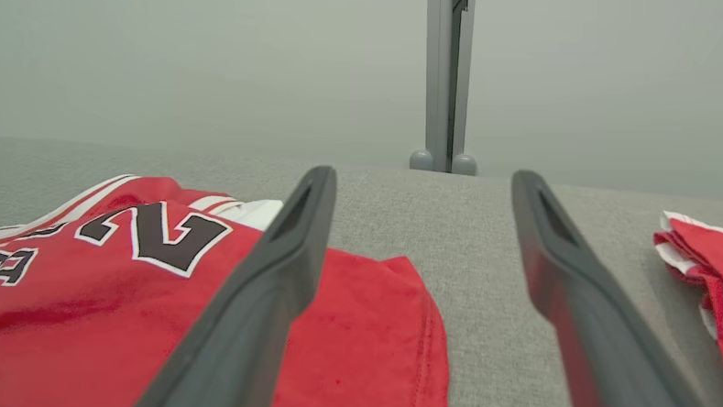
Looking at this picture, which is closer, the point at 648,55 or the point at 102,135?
the point at 648,55

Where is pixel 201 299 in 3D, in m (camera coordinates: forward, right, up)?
(0.228, -0.075, -0.044)

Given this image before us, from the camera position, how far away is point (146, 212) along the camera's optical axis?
26.4 centimetres

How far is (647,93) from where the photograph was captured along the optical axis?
55.6cm

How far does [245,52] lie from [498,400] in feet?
2.133

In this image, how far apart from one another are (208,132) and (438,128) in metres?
0.410

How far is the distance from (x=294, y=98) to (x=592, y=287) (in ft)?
2.294

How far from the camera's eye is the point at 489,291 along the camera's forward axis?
0.271m

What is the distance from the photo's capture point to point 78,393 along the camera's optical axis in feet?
0.668

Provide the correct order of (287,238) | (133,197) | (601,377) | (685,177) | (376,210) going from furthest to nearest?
(685,177), (376,210), (133,197), (287,238), (601,377)

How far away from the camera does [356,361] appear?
21.8cm

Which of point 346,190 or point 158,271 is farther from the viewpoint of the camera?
point 346,190

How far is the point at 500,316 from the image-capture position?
0.253m

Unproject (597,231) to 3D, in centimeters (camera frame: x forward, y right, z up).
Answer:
(31.8, 17.8, -2.2)

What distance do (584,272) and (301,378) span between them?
0.552 ft

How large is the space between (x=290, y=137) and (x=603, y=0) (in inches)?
20.64

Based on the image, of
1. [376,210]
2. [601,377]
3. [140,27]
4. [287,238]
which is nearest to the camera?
[601,377]

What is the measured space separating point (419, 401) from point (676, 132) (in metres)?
0.587

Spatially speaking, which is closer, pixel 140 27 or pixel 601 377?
pixel 601 377

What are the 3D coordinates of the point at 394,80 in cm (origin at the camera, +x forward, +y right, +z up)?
(66.1, 4.9, 18.8)

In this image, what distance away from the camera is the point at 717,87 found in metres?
0.521

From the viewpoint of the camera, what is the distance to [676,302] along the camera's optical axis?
0.825 ft

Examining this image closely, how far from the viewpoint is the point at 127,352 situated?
0.218 m
